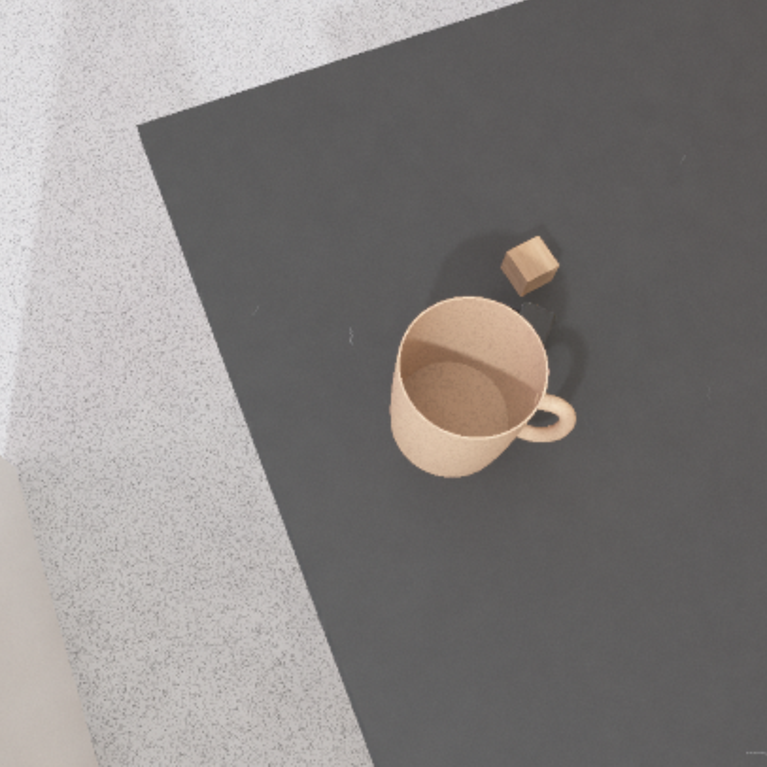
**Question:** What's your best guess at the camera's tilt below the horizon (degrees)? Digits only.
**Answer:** 72

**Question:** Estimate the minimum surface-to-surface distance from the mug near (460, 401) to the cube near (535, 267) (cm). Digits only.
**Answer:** 6.5

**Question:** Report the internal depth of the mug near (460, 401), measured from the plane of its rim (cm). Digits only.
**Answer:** 10.7

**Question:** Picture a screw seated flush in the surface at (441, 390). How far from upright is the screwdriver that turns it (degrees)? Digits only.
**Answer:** 0

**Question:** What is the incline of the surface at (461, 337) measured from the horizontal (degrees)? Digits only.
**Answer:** 88

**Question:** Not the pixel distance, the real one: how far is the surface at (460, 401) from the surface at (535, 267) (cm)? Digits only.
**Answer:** 11.0

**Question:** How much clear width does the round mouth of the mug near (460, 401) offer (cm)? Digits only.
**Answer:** 8.6

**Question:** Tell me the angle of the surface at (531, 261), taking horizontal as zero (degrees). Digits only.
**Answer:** 0

